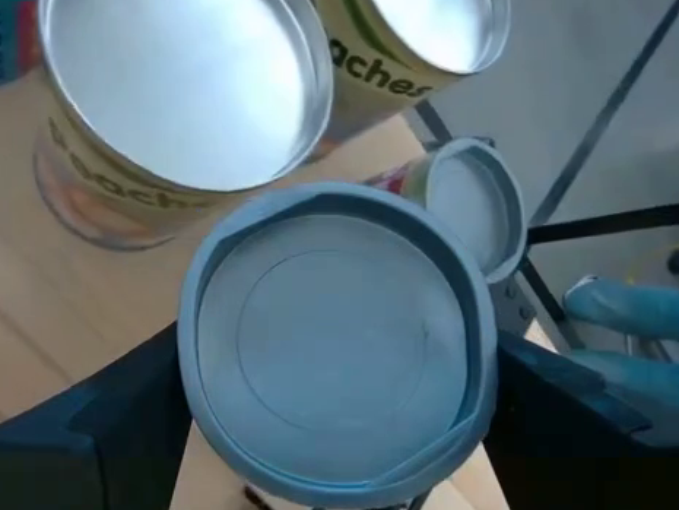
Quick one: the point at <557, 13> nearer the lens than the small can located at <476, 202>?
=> No
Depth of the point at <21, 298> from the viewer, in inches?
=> Around 7.8 inches.
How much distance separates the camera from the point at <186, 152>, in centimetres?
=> Maybe 10.2 centimetres.
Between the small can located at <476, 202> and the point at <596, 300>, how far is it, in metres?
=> Close to 1.971 metres.
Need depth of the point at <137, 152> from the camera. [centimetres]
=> Its depth is about 9.6 centimetres.
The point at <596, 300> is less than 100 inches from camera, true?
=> Yes
